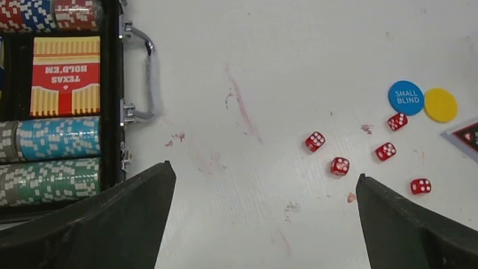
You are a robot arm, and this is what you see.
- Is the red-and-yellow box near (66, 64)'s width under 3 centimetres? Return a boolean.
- false
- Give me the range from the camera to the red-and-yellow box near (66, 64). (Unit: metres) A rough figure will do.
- I'd estimate 0.36 metres.
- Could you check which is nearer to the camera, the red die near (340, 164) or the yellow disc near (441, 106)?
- the red die
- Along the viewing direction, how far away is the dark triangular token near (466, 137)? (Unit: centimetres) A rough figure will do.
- 45 centimetres from the camera.
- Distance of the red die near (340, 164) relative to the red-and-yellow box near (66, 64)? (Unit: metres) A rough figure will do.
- Approximately 0.32 metres.
